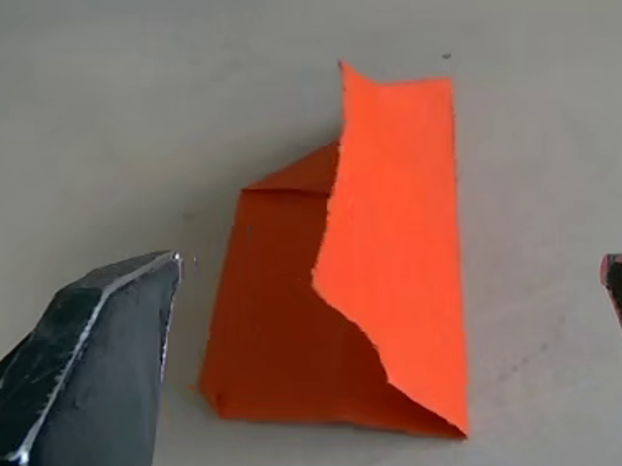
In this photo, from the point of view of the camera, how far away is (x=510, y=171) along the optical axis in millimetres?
226

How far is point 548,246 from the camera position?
0.677 ft

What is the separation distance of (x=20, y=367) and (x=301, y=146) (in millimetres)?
172

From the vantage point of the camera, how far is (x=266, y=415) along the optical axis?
0.565 ft

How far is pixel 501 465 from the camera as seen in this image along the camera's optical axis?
16.5 centimetres

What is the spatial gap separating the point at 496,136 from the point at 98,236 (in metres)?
0.143

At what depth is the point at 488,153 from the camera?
0.757ft

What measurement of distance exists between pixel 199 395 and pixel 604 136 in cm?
17.1

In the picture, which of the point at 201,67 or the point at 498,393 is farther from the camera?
the point at 201,67

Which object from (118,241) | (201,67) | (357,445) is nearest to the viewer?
(357,445)

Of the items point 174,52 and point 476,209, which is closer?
point 476,209

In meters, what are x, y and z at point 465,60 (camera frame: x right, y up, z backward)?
(0.064, 0.072, -0.263)

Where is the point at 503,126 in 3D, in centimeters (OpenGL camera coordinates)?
(7.3, 4.0, -23.9)

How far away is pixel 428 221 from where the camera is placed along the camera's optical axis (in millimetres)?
194

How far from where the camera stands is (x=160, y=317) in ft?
0.313

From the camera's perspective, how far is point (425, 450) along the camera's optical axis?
0.168 m

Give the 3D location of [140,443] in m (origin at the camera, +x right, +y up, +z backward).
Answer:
(-0.022, -0.027, -0.086)

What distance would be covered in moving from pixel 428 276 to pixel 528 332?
35 millimetres

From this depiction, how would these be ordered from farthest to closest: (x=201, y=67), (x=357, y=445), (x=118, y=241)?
(x=201, y=67) > (x=118, y=241) > (x=357, y=445)

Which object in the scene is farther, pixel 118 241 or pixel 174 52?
pixel 174 52

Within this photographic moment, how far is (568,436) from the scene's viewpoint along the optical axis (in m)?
0.169

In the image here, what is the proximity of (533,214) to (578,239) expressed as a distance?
17 millimetres

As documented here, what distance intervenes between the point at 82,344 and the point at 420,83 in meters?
0.182
